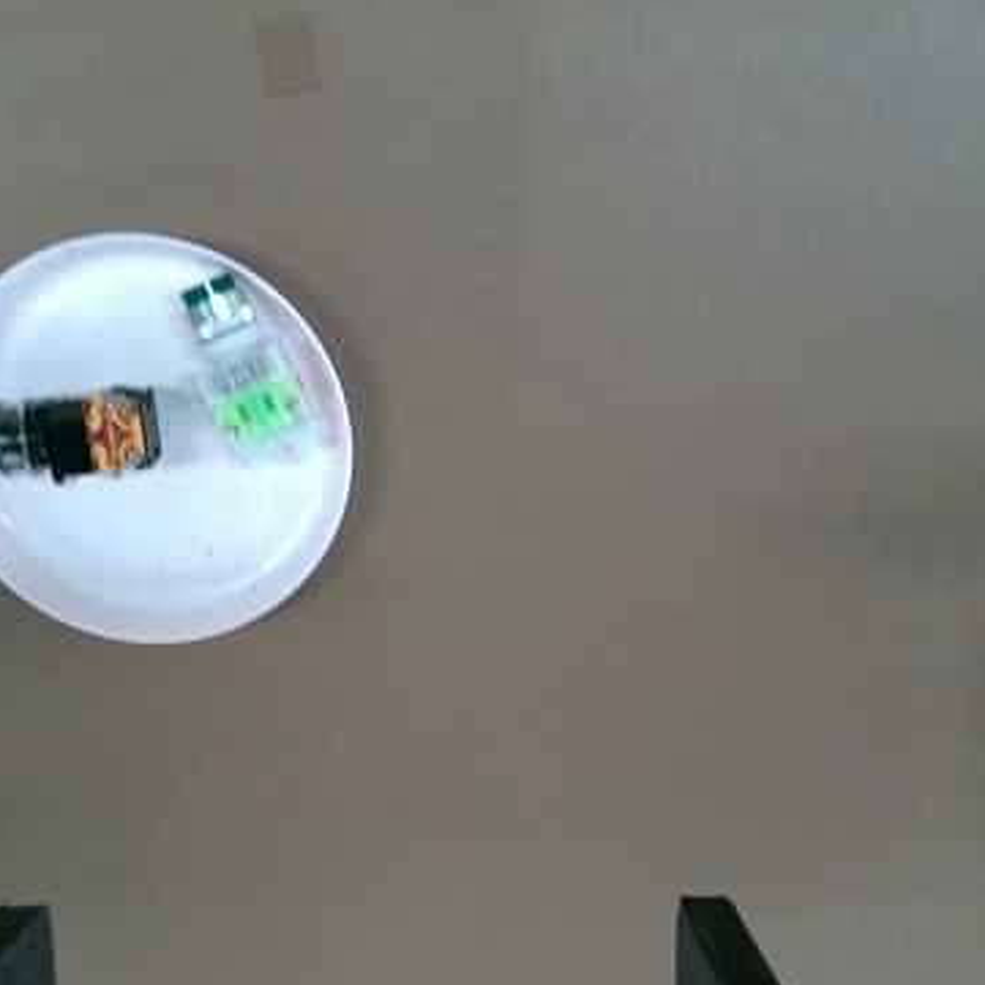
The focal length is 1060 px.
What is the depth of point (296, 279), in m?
0.466
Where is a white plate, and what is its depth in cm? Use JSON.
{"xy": [192, 547], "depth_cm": 50.0}
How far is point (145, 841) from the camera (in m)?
0.550
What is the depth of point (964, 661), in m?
0.531
